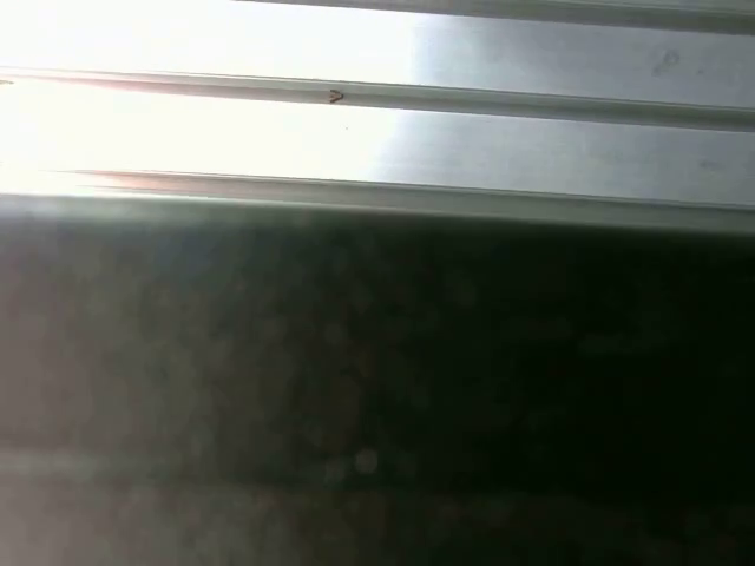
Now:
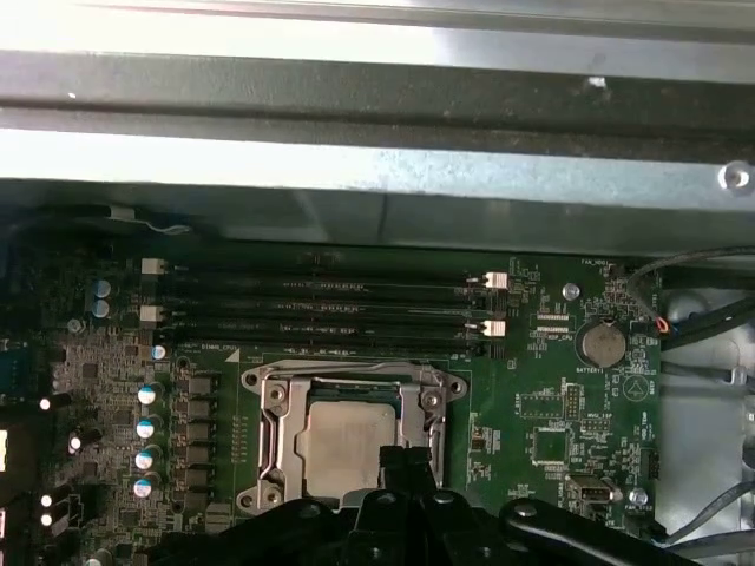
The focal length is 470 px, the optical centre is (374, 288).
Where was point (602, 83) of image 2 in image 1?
moved
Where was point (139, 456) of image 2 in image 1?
out of view
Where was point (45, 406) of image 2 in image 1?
out of view
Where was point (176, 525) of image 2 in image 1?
out of view
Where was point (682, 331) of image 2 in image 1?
out of view
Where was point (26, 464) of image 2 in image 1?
out of view
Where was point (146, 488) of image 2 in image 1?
out of view
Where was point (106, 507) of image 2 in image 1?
out of view
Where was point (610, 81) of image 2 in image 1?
moved
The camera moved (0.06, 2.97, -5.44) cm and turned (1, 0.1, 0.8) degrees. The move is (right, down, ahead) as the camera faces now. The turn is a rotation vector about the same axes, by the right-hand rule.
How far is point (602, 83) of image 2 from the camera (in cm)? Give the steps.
Same point in image 1: it moved, so can't triangulate
Depth by eye ≈ 6.7 cm
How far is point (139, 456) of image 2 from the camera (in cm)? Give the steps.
Same point in image 1: out of view, so can't triangulate
Depth by eye ≈ 20.4 cm
